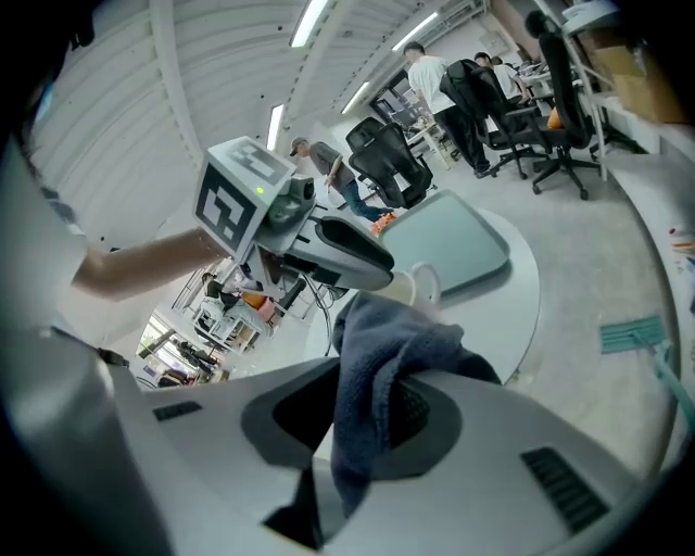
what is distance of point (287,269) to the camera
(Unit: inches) 6.1 inches, roughly.
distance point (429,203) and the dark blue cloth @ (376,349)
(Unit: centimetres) Somewhere around 46.0 centimetres.
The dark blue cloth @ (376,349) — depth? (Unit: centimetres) 8.0 centimetres or so.
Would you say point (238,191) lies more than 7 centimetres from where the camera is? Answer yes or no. Yes
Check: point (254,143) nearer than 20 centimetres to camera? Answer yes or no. Yes
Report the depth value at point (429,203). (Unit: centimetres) 41.5 centimetres.
